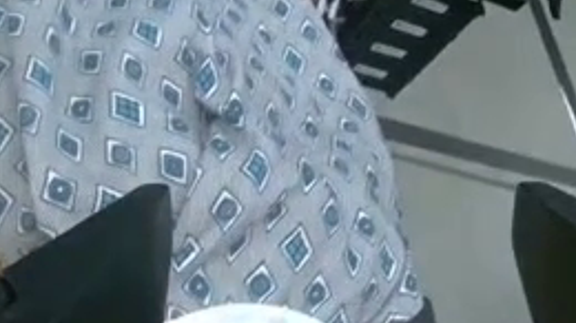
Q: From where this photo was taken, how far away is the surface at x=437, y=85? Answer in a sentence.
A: The surface at x=437, y=85 is at a depth of 2095 mm.
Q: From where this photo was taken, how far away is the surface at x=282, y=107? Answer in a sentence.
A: The surface at x=282, y=107 is at a depth of 464 mm.
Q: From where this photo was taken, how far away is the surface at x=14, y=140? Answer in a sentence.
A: The surface at x=14, y=140 is at a depth of 386 mm.
